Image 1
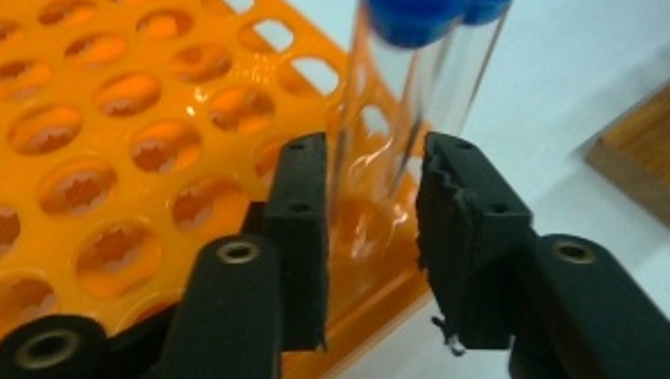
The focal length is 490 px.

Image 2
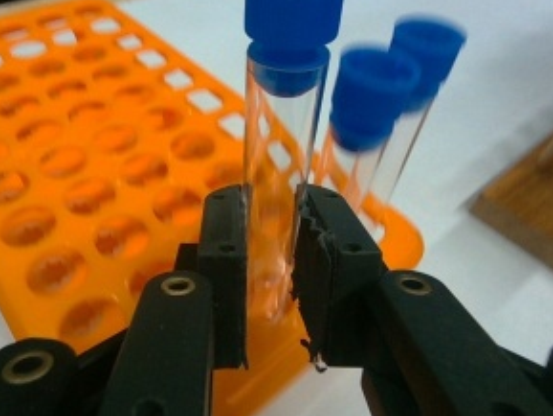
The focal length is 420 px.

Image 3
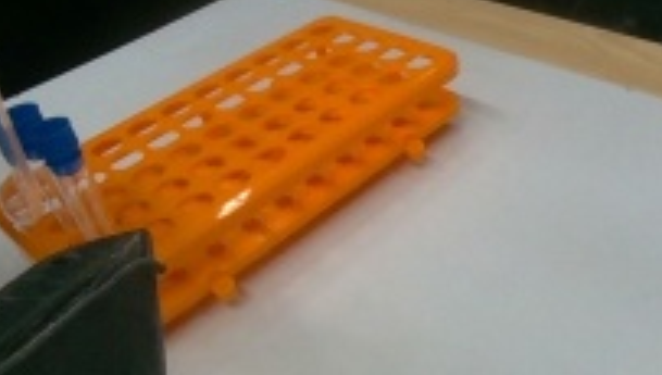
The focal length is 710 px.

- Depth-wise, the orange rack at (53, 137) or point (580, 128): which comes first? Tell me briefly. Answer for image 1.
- The orange rack at (53, 137).
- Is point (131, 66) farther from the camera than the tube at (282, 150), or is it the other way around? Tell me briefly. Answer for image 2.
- Farther: point (131, 66)
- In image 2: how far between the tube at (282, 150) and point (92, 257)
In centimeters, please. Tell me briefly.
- It's about 8.3cm.
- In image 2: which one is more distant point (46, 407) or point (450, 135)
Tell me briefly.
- Point (450, 135) is more distant.
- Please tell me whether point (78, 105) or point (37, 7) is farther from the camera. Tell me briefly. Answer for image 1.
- Point (37, 7), I'd say.
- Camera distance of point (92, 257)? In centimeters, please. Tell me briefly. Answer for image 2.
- The camera is 12.5cm from point (92, 257).
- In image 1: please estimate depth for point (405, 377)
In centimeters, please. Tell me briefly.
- 14.4cm or so.
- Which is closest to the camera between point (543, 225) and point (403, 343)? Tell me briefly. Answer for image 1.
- point (403, 343)
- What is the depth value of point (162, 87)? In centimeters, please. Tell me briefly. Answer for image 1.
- 13.5cm, roughly.
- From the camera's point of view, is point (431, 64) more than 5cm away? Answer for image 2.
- yes
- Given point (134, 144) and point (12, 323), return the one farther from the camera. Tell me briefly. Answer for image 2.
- Point (134, 144) is farther.
